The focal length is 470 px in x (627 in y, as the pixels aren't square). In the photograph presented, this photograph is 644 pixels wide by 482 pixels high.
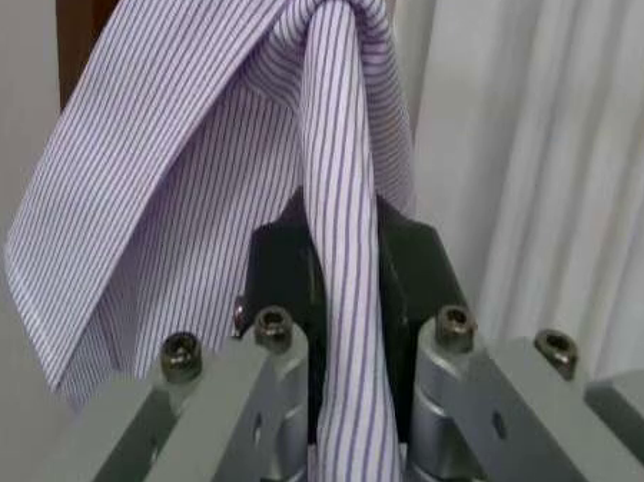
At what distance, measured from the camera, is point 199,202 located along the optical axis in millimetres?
147

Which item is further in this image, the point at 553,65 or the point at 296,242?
the point at 553,65

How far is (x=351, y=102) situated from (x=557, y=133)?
15.44 inches

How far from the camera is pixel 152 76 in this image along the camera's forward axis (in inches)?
5.03

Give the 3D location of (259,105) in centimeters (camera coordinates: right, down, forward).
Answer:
(-1.9, -3.1, 13.9)

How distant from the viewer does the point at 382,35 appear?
5.04 inches

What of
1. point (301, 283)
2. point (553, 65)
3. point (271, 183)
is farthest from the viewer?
point (553, 65)

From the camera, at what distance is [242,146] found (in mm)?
143

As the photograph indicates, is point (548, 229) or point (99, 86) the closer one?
point (99, 86)

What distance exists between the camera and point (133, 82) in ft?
0.424

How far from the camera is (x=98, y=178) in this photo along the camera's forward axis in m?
0.134

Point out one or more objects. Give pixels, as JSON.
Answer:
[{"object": "striped shirt", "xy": [195, 122]}]

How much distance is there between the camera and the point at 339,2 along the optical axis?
120 mm

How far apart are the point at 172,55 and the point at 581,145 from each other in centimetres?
41.9

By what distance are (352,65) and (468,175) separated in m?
0.408

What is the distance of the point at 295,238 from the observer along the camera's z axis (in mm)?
114

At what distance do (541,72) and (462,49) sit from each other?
0.080 m

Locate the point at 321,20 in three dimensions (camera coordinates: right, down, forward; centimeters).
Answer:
(0.0, -4.3, 11.9)
